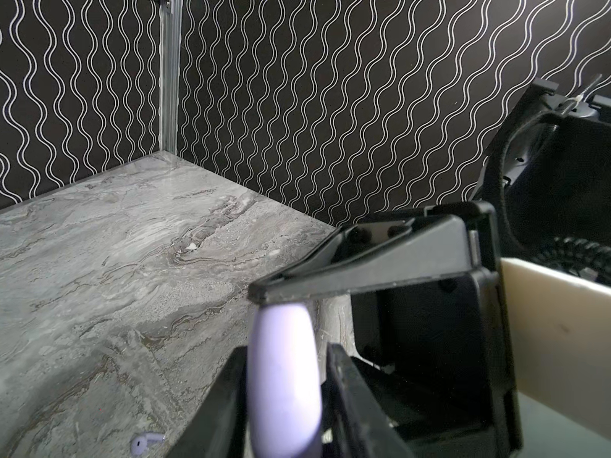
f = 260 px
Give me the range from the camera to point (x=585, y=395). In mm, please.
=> 95 millimetres, roughly.
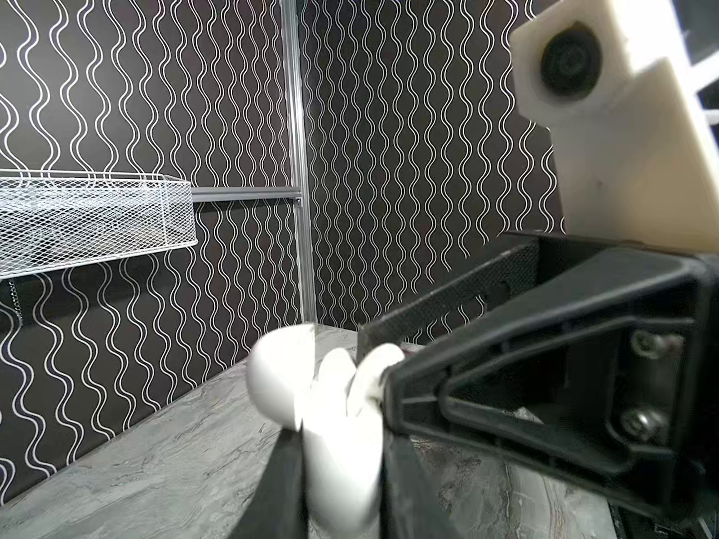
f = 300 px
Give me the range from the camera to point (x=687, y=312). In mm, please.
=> 79 millimetres, roughly.
